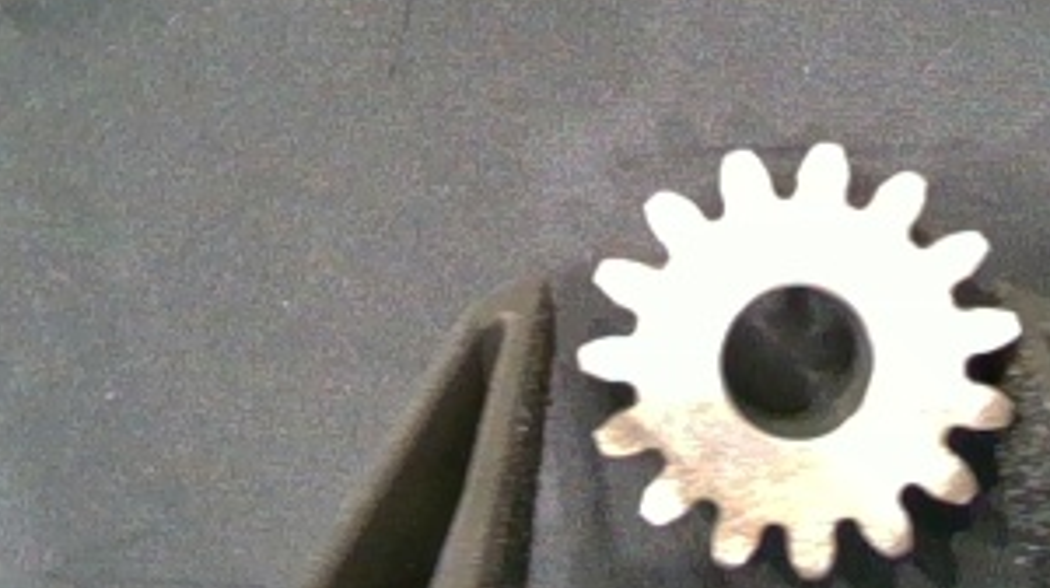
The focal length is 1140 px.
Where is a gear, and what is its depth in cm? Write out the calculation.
Pixel: (803, 470)
Edge pixels: (782, 531), (814, 148)
Apparent size = sqrt((814 - 782)^2 + (531 - 148)^2) = 384 px
Actual size ≈ 3.8 cm
Distance from the camera = focal length * actual size / apparent size = 1140 * 3.8 / 384 = 11.3 cm
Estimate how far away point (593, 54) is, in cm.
13.2
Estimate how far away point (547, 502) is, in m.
0.136
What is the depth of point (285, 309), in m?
0.136
